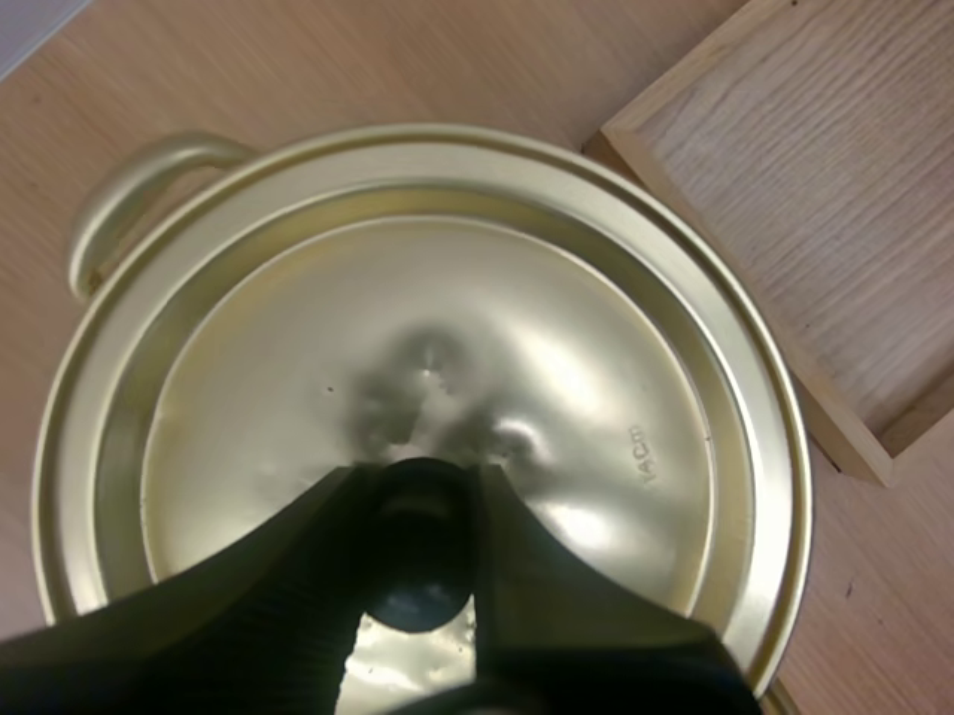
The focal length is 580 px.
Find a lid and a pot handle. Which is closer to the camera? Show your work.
Lid: pixel (385, 294), depth ≈ 14.1 cm
Pot handle: pixel (127, 192), depth ≈ 11.5 cm
Comparison: 11.5 < 14.1
Closer to the camera: pot handle
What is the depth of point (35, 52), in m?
0.197
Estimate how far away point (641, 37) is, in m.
0.210
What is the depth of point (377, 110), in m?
0.206
